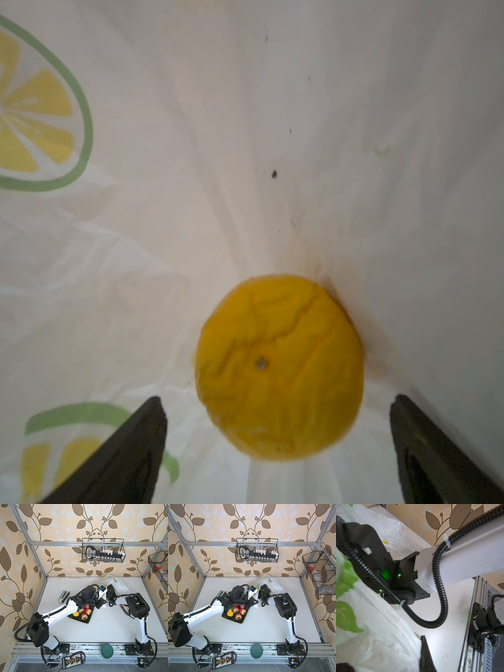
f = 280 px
Does the hand's line of travel pass the yellow fruit at 277,367 at a distance of 4.2cm or less? Yes or no?
=> Yes.
